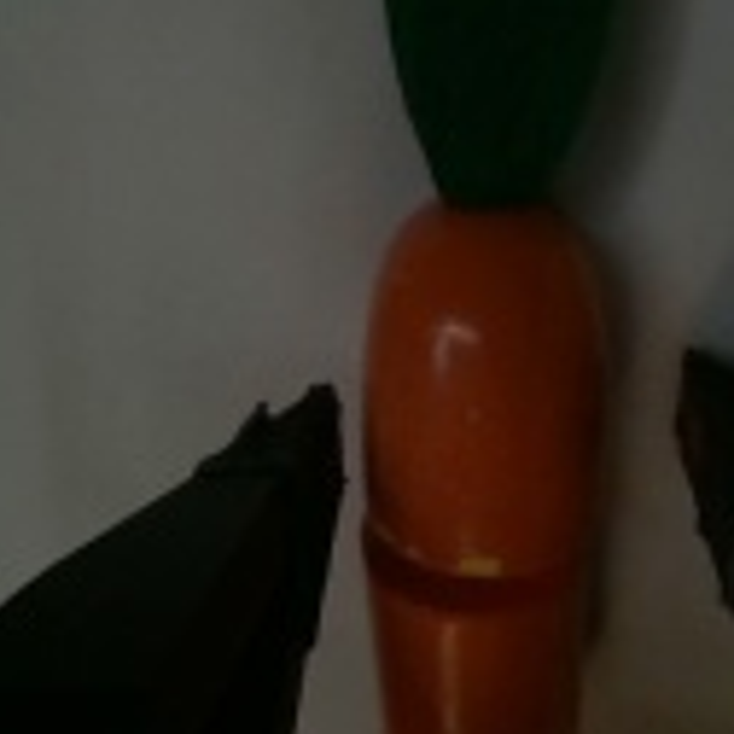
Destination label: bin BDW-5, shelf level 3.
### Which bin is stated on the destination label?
Bin BDW-5.

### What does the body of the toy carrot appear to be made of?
Glossy painted wood or plastic.

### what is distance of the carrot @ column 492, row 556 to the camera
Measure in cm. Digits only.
13.4

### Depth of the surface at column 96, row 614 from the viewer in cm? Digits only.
8.8

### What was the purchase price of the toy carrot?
The photo cannot show its price.

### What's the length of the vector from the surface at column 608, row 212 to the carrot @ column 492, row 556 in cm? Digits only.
4.4

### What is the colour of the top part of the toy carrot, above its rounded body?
The top part of the toy carrot is dark green.

